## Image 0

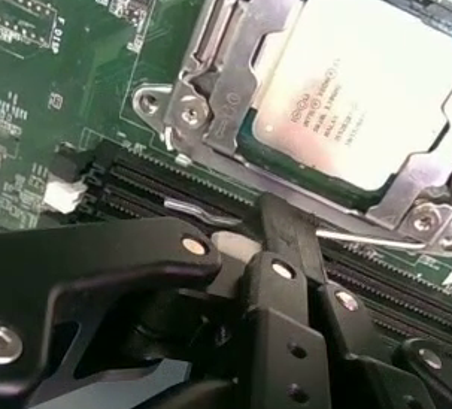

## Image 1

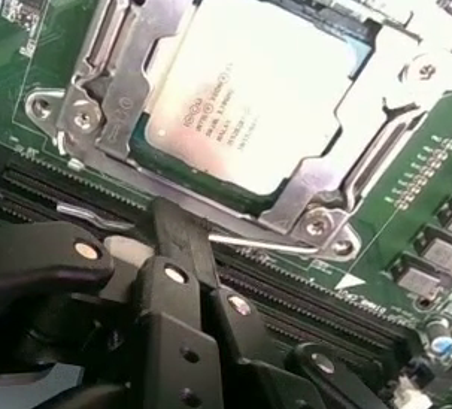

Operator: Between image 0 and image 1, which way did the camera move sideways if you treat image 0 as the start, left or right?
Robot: right
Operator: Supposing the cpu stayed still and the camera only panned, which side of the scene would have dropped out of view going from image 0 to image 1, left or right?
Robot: left
